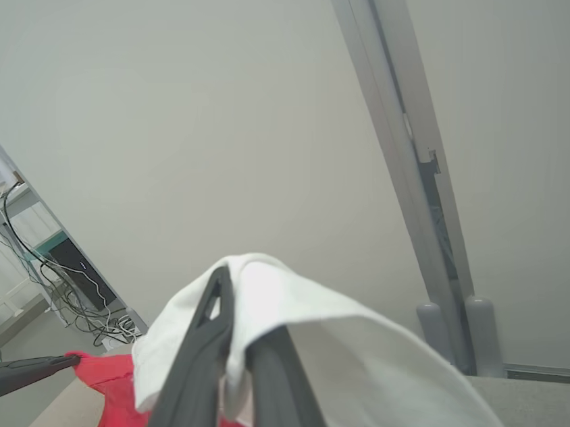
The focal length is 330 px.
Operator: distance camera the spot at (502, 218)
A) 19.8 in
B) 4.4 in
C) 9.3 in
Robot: A
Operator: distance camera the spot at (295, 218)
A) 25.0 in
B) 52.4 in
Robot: A
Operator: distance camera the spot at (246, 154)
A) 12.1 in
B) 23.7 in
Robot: B
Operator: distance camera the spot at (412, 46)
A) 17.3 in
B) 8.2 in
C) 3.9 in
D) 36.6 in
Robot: A
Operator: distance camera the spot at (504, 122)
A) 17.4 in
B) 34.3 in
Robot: A
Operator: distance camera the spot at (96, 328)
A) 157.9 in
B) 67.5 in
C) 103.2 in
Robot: B
